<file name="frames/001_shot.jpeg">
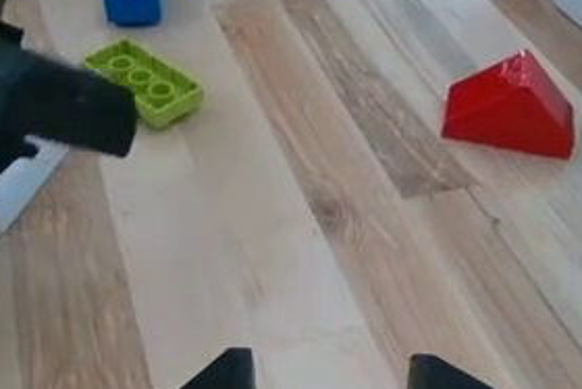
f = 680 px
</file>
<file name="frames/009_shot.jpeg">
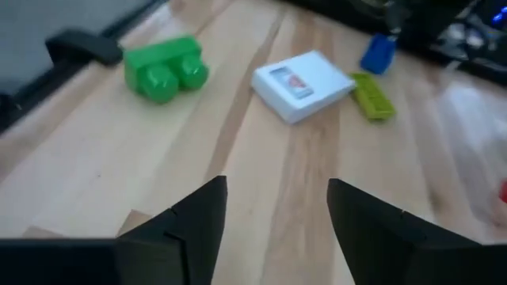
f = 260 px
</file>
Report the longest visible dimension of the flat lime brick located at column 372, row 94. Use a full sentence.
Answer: Taking its longest dimension, the flat lime brick located at column 372, row 94 measures about 6.7 cm.
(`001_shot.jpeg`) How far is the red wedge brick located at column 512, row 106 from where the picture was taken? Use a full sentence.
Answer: Seen from the camera, the red wedge brick located at column 512, row 106 lies at a depth of 32.6 cm.
